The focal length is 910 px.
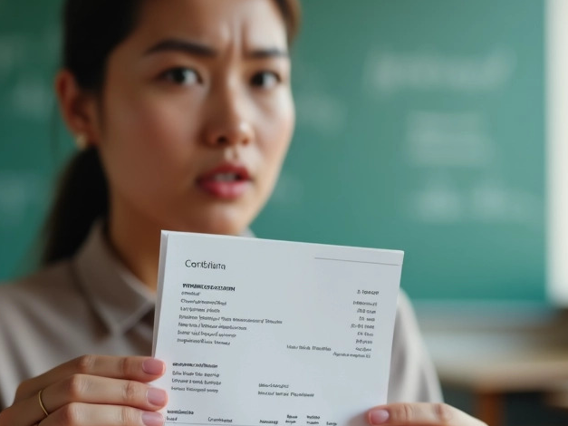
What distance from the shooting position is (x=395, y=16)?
4.01 m

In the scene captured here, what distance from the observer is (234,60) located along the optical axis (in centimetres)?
107

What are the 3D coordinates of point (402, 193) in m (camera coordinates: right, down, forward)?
(0.50, -0.08, 3.97)

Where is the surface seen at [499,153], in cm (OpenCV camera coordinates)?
(94, -26, 411)

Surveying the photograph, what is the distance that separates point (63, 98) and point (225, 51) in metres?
0.30

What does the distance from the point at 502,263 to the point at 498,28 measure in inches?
40.5

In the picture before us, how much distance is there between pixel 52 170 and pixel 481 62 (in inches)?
75.4

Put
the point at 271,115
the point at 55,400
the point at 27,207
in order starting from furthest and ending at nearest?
1. the point at 27,207
2. the point at 271,115
3. the point at 55,400

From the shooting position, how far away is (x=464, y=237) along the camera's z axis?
159 inches

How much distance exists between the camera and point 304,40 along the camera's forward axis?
3907 mm

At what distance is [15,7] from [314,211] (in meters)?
1.46

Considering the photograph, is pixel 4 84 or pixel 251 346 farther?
pixel 4 84

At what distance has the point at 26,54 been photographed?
3.59m

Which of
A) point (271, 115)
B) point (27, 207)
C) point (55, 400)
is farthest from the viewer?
point (27, 207)

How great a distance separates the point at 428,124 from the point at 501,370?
1160 mm

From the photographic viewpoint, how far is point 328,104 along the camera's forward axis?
12.9ft

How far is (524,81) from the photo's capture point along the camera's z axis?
4.16 m

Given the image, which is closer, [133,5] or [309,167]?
[133,5]

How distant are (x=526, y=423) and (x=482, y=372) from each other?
0.29m

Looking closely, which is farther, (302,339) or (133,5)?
(133,5)

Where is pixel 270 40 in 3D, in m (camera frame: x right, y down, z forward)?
(-0.02, -0.20, 1.10)

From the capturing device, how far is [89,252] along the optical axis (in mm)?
1209

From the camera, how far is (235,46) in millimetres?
1071
